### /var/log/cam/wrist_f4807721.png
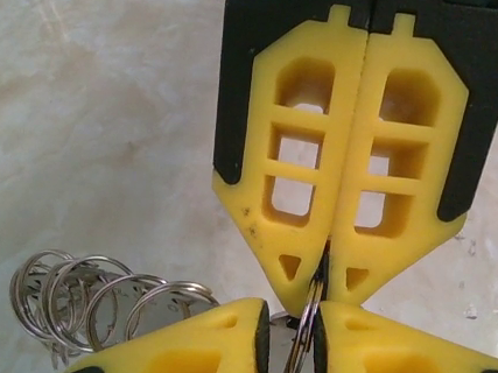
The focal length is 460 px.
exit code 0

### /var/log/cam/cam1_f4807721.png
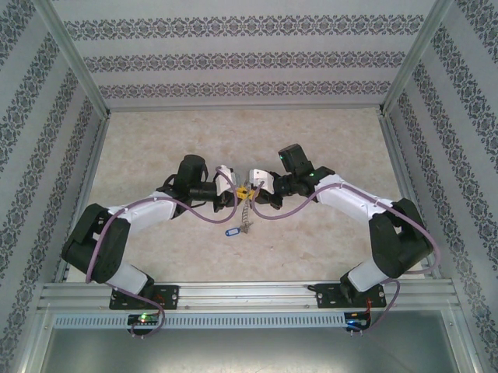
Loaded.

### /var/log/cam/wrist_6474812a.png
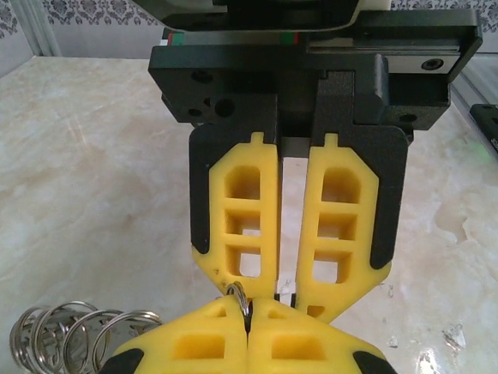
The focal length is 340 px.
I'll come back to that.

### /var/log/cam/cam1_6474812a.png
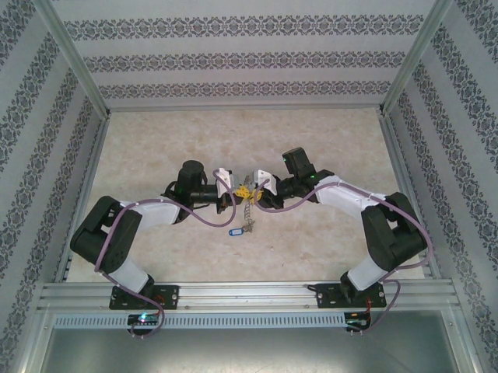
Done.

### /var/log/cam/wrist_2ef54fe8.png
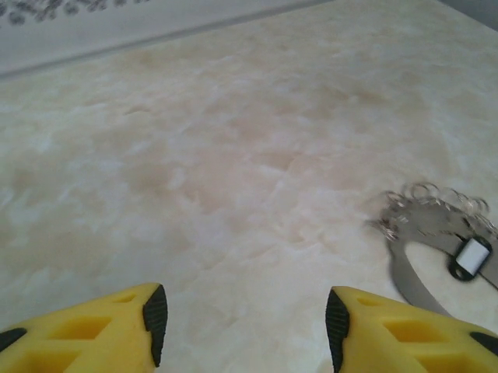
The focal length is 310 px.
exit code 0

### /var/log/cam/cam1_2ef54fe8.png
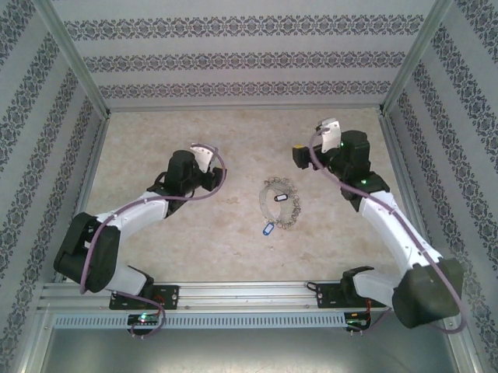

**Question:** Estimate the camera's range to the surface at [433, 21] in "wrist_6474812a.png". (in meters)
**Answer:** 0.096 m

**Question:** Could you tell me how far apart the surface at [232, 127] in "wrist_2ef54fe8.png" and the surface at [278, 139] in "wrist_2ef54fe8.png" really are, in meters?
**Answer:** 0.052 m

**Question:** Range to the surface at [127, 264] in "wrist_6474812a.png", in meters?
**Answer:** 0.267 m

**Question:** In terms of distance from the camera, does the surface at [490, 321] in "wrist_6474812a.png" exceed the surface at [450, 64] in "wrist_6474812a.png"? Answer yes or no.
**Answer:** Yes

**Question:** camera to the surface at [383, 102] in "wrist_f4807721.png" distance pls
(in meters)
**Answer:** 0.087 m

